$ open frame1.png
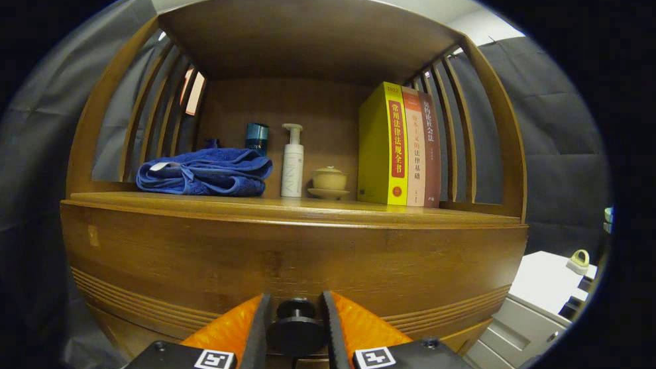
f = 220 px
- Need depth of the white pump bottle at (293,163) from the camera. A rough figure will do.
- about 610 mm
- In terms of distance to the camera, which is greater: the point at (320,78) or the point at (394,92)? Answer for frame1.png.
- the point at (320,78)
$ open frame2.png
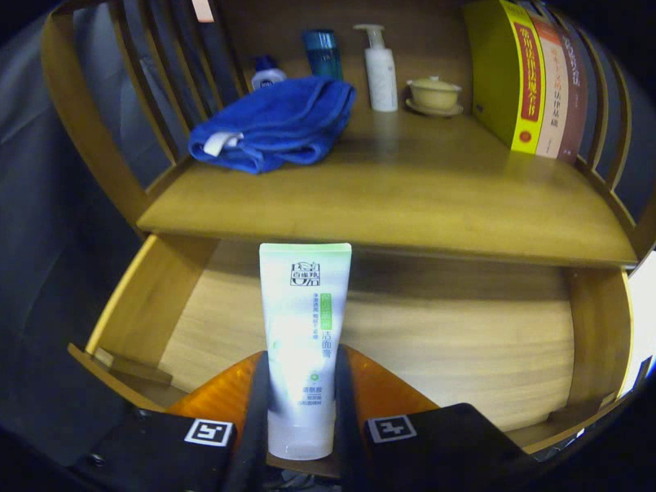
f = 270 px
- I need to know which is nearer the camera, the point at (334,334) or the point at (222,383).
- the point at (222,383)
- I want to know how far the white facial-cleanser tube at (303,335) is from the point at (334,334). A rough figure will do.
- about 15 mm
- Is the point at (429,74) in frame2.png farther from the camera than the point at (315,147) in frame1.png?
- no
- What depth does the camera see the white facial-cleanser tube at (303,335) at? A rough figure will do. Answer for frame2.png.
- about 119 mm
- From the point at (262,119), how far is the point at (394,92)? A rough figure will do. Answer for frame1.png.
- about 410 mm
